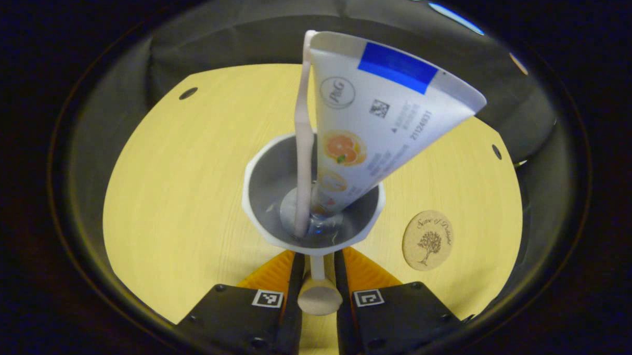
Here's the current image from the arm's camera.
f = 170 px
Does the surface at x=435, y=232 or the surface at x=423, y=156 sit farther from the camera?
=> the surface at x=423, y=156
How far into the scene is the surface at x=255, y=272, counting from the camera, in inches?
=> 3.6 inches
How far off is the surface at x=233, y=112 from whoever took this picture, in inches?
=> 10.4 inches
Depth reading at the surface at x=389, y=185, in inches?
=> 9.0 inches
